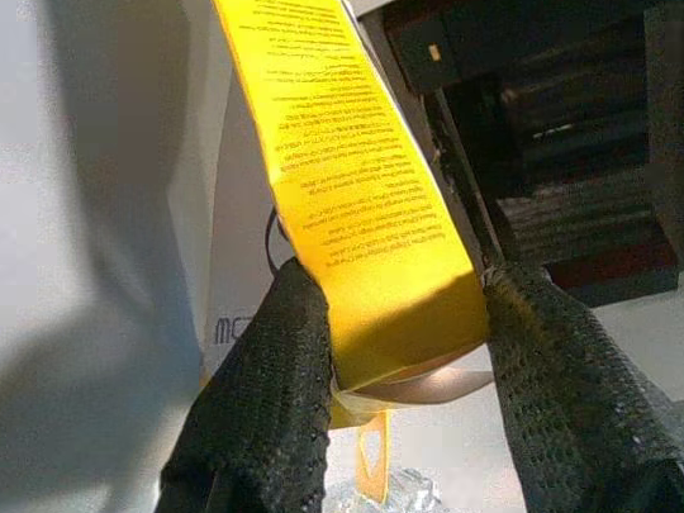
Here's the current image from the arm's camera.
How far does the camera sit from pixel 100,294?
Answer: Somewhere near 4.8 in.
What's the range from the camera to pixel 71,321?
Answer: Around 4.4 in.
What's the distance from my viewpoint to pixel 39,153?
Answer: It's about 4.7 in away.
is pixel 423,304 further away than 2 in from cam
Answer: Yes
